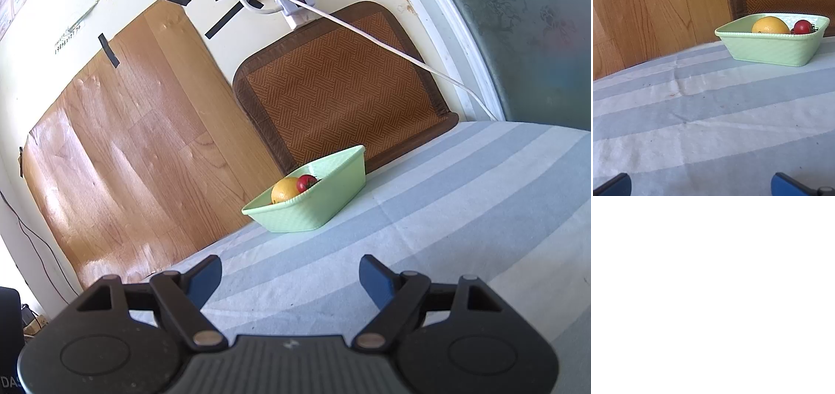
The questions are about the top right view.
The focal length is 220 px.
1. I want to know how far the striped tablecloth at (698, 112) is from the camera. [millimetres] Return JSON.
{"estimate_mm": 246}
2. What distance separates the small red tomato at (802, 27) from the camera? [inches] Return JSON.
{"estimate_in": 11.3}
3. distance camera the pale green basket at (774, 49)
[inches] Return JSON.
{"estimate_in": 12.1}
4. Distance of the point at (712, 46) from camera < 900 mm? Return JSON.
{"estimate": true}
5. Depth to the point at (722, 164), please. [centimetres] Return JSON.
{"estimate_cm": 17.4}
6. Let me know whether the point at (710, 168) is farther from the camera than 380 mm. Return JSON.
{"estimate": false}
